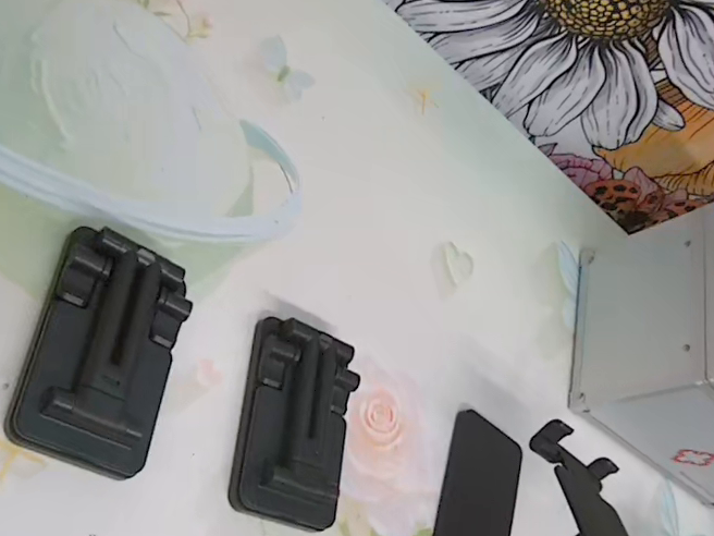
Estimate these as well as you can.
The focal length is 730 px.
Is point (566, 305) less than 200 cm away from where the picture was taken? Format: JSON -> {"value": true}
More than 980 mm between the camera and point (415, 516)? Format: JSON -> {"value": false}
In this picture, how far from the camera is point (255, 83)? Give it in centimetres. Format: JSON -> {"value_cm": 51.4}
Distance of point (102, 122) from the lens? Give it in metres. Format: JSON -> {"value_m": 0.425}
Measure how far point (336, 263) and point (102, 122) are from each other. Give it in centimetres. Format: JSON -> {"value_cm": 17.5}
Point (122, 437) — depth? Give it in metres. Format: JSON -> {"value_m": 0.352}
